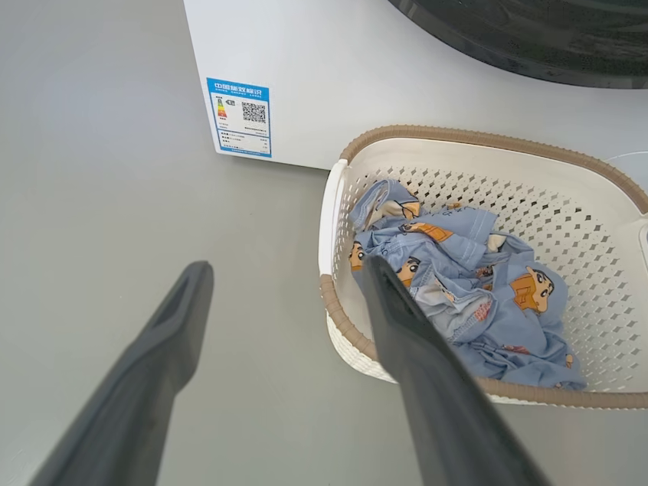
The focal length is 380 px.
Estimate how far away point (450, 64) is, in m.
0.312
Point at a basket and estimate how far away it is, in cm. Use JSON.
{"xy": [563, 200], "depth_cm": 36.2}
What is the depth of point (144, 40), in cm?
60.0
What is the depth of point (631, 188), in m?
0.319
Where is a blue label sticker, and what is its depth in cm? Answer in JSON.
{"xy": [240, 100], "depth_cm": 38.5}
